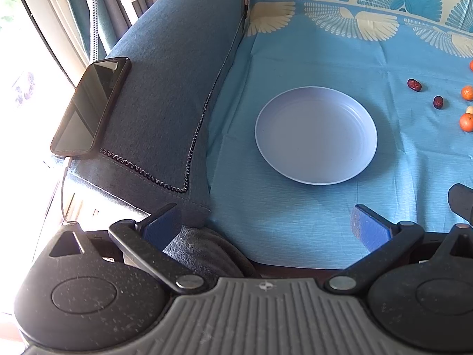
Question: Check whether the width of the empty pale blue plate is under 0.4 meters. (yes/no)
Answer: Yes.

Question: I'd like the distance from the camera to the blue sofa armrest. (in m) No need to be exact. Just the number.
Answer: 0.38

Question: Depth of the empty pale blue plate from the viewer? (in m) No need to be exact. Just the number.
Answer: 0.43

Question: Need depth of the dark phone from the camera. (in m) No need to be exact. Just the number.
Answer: 0.28

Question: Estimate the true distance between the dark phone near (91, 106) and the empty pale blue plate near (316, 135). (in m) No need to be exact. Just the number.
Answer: 0.35

